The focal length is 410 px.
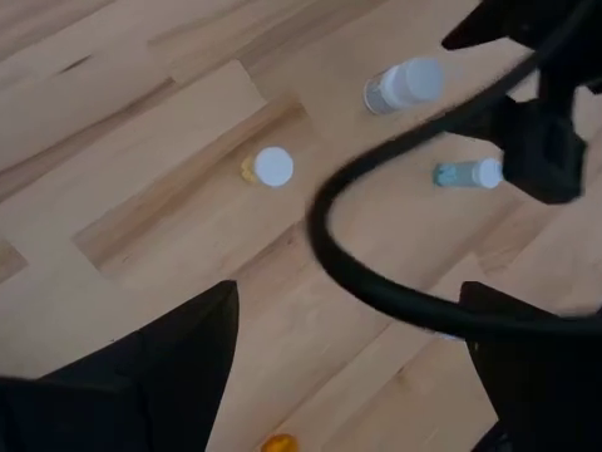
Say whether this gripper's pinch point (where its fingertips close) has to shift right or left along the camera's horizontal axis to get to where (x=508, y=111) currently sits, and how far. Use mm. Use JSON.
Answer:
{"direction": "right", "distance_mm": 95}

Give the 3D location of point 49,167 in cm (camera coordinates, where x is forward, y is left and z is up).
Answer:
(28.0, 16.9, 3.9)

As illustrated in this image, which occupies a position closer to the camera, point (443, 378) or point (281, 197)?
point (281, 197)

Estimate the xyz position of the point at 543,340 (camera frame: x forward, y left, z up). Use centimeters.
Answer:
(7.1, -4.4, -2.1)

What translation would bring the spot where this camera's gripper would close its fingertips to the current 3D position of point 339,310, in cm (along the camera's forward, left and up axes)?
(25.9, -2.1, -5.7)

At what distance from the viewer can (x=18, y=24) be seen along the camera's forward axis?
0.266 m

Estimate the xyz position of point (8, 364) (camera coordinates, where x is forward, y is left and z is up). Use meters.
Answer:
(0.282, 0.200, -0.095)

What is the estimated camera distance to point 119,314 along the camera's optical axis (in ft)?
0.997

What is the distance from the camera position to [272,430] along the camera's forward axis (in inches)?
14.02

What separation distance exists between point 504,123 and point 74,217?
0.280 m

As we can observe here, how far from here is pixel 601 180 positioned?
0.477 metres

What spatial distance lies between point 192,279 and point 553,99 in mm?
267

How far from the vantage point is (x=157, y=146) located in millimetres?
302

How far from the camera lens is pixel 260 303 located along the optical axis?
341 millimetres

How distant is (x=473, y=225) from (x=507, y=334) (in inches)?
14.14

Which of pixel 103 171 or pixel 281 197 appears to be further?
pixel 281 197

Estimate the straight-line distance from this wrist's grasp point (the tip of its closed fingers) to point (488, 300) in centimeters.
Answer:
3.4

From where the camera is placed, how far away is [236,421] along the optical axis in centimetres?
34.4

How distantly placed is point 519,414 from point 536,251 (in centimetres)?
43.4

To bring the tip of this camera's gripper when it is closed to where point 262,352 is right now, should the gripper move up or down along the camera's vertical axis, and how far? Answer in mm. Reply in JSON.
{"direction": "down", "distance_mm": 87}

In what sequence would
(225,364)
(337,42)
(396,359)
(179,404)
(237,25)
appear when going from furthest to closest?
1. (396,359)
2. (337,42)
3. (237,25)
4. (225,364)
5. (179,404)

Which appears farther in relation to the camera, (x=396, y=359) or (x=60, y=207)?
(x=396, y=359)

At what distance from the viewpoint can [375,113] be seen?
1.185ft

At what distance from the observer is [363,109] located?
35.7 centimetres

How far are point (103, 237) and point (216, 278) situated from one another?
87 mm

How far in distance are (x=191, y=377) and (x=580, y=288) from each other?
54.8cm

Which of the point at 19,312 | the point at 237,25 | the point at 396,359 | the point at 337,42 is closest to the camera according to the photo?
the point at 19,312
